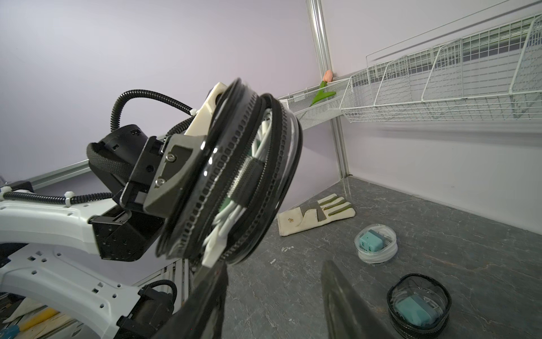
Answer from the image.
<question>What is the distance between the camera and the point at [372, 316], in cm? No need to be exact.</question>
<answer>about 6 cm</answer>
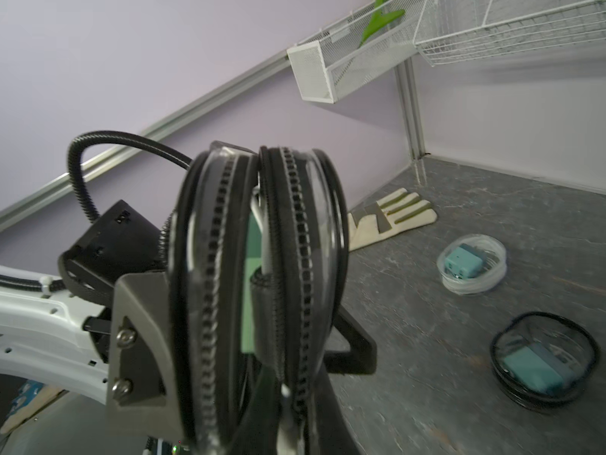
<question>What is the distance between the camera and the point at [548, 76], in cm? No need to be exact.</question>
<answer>about 46 cm</answer>
